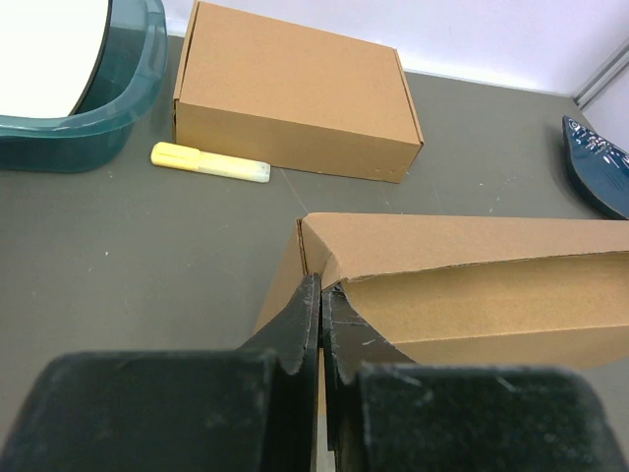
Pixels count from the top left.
Prompt: Could you tell me how far apart point (528, 247) and point (588, 455) really are?
Response: 180 millimetres

Prompt: Give me the depth of point (131, 72).
Response: 427 millimetres

Prompt: In this picture, how far from the camera is point (528, 247)?
Response: 188 millimetres

Prompt: How far would I have to move to get from point (488, 137) to point (131, 72) in a straight line?
Response: 489 millimetres

Prompt: Is point (575, 116) or point (62, 40) the nearer one?
Response: Point (62, 40)

